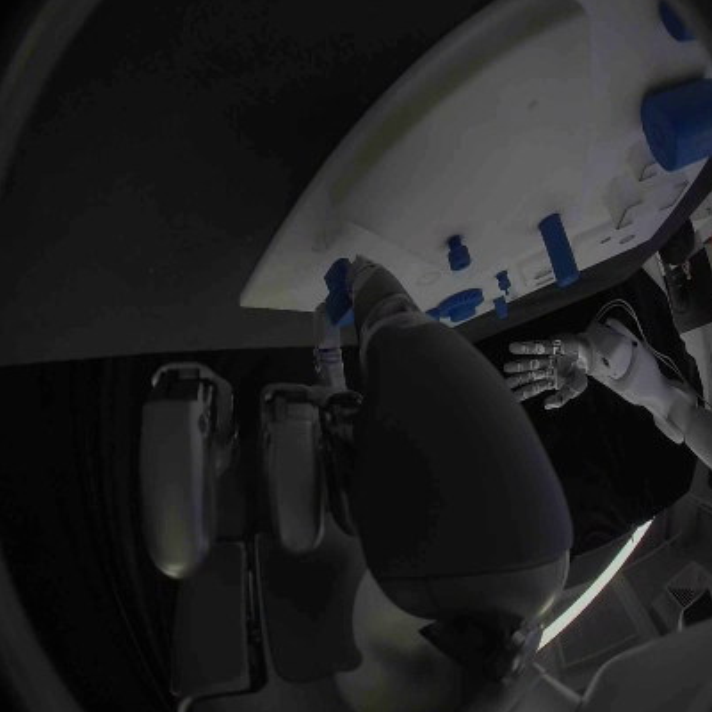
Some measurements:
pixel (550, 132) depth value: 5.9 centimetres
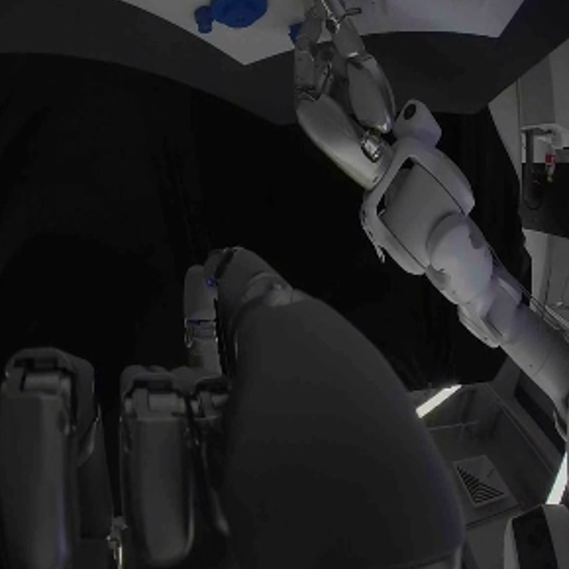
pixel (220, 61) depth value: 39.1 centimetres
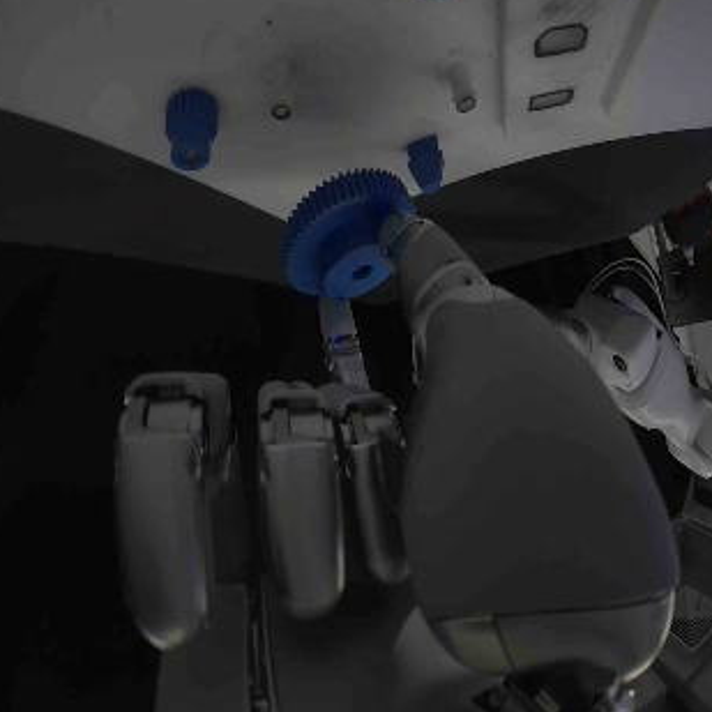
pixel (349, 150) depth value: 16.6 centimetres
